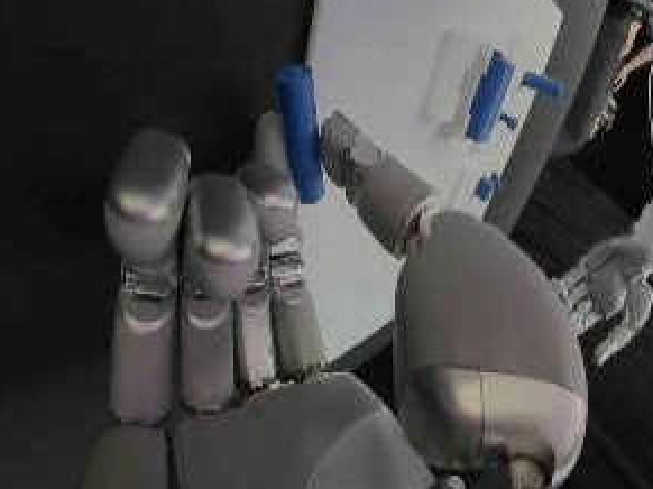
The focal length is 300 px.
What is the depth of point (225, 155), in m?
0.141
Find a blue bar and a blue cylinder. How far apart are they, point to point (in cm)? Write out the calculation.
Blue bar: at (488, 102), depth: about 21.0 cm
Blue cylinder: at (304, 171), depth: about 13.5 cm
Gap across the image: about 14.4 cm
Depth gap = 21.0 - 13.5 = 7.5 cm
Straight-line distance = sqrt(gap across the image^2 + depth gap^2) = sqrt(14.4^2 + 7.5^2) = 16.2 cm
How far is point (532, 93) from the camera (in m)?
0.345
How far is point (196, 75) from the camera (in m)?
0.114
